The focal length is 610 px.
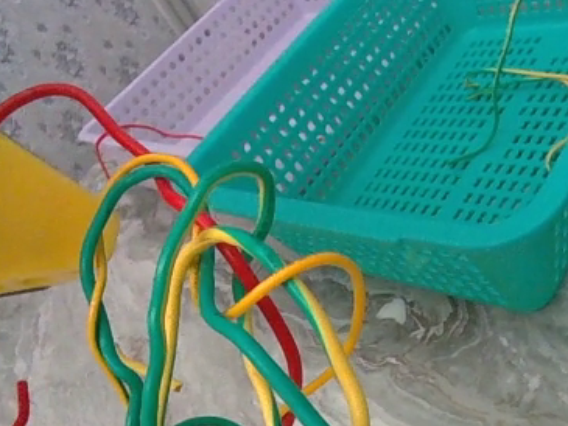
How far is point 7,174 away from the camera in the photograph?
0.584 ft

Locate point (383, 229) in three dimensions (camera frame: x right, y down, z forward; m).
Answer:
(0.045, 0.007, 0.270)

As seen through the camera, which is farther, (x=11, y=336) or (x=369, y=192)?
(x=11, y=336)

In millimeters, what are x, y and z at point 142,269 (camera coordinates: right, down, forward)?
(-126, 52, 563)

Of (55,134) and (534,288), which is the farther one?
(55,134)

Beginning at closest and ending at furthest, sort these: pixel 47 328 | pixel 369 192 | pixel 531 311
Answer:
pixel 531 311, pixel 369 192, pixel 47 328

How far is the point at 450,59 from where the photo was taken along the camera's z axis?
541 millimetres

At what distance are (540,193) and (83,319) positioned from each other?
1.428ft

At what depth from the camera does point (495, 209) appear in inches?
15.12

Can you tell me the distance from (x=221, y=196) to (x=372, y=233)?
116mm

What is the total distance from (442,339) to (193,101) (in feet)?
1.51

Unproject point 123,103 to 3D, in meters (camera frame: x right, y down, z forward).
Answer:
(-0.163, -0.111, 0.662)

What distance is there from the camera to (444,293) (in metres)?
0.35

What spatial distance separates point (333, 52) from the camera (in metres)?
0.48

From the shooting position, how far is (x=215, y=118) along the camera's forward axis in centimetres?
70.4

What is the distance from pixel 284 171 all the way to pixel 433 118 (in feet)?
0.45

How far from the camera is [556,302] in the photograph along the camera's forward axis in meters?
0.32

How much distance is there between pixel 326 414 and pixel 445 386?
7.3cm

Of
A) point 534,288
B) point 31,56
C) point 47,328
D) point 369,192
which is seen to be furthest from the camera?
point 31,56

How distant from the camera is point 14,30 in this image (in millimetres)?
788

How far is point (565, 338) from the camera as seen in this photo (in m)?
0.30

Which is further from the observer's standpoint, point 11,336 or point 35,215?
point 11,336

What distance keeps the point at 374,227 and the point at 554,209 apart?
8.0 centimetres
